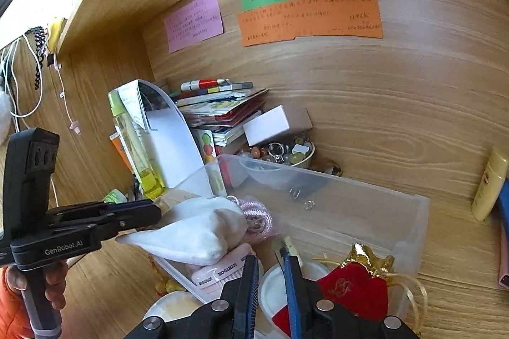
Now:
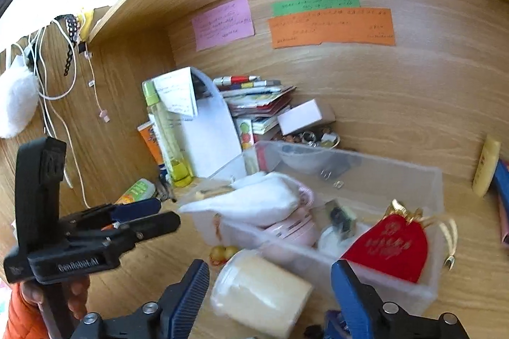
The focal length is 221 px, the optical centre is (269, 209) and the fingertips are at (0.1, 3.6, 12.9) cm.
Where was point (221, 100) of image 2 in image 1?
[177, 111]
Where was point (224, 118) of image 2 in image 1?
[182, 130]
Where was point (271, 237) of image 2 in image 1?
[196, 284]
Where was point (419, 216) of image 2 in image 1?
[386, 269]
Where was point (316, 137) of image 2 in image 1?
[285, 149]
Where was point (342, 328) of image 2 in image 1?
out of view
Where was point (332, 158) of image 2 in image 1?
[299, 176]
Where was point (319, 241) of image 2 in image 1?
[263, 284]
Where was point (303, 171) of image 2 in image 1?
[272, 187]
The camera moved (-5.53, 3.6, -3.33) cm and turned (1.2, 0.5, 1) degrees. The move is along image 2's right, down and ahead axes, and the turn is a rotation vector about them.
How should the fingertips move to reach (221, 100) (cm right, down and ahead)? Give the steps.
In image 1: (177, 111)
Lens distortion: too large to triangulate
Estimated depth ≈ 28.4 cm
Right of the camera ≈ -6.8 cm
Down from the camera ≈ -15.6 cm
From the fingertips = (right, down, depth) − fingertips = (-6.8, -15.6, 28.4) − (0.1, 3.6, 12.9) = (-6.9, -19.2, 15.5) cm
Would the fingertips close on that exact spot? no
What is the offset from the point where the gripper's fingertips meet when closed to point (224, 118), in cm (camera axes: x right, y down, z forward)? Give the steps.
In image 1: (182, 130)
Lens distortion: too large to triangulate
Estimated depth ≈ 31.2 cm
Right of the camera ≈ -6.8 cm
Down from the camera ≈ -13.9 cm
From the fingertips = (right, down, depth) − fingertips = (-6.8, -13.9, 31.2) − (0.1, 3.6, 12.9) = (-6.9, -17.5, 18.3) cm
Would the fingertips close on that exact spot? no
